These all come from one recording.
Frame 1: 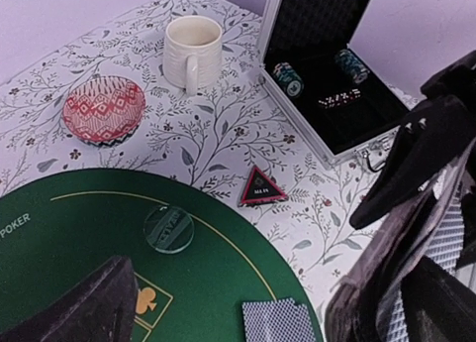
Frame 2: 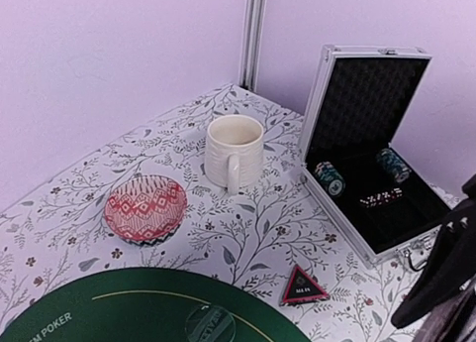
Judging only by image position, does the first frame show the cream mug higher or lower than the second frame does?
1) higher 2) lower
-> 1) higher
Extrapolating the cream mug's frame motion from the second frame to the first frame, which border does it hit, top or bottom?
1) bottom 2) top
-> 2) top
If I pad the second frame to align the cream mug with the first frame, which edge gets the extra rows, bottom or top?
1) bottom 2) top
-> 1) bottom
